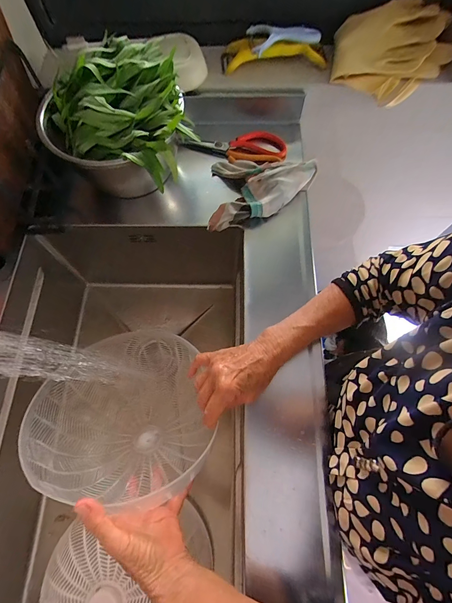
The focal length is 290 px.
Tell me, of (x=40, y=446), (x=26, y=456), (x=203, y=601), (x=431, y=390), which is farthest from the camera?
(x=40, y=446)

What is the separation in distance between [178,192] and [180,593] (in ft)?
1.918

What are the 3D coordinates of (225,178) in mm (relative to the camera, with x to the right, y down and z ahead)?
(-1, -215, 523)

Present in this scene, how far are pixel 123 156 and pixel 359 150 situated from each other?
0.601 metres

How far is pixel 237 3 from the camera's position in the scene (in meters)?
0.528

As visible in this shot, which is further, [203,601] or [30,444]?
[30,444]

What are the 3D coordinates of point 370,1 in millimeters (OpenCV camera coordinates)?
(266, -552, 564)

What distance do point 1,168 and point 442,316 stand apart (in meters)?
0.568

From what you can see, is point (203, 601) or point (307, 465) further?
point (307, 465)

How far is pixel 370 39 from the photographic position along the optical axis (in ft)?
1.654

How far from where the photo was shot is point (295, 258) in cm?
58.8

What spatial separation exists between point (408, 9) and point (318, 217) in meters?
0.529

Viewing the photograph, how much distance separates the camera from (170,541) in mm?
296

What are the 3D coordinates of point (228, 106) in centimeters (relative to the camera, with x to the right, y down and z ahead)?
(0.5, -36.1, 55.7)

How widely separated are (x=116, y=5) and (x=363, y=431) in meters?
0.801

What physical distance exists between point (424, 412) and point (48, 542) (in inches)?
24.98

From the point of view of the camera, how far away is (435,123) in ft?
2.129

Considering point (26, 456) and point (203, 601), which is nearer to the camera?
point (203, 601)

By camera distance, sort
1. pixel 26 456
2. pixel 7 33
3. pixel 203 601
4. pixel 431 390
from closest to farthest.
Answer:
pixel 431 390, pixel 203 601, pixel 26 456, pixel 7 33

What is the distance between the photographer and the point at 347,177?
2.758 ft

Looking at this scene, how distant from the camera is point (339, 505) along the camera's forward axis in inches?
11.81

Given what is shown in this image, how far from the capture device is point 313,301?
376mm

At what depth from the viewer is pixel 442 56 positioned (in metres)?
0.517
